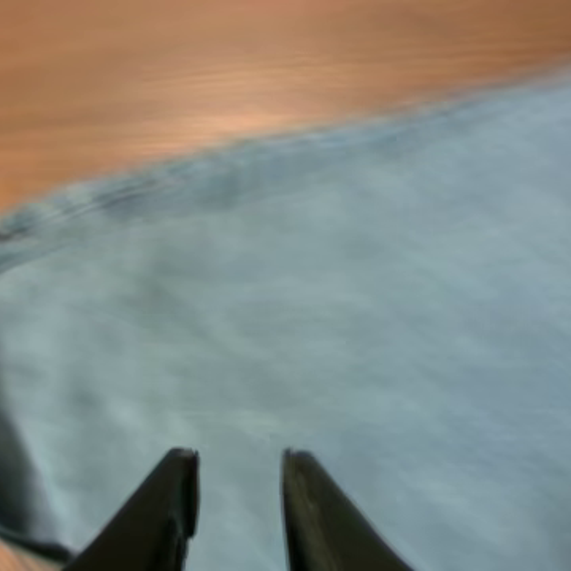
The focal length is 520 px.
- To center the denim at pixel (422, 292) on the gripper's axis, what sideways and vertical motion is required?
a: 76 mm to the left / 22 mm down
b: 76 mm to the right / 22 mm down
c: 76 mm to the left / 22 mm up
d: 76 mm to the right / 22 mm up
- b
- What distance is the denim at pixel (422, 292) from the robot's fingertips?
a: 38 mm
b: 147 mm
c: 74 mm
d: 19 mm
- b
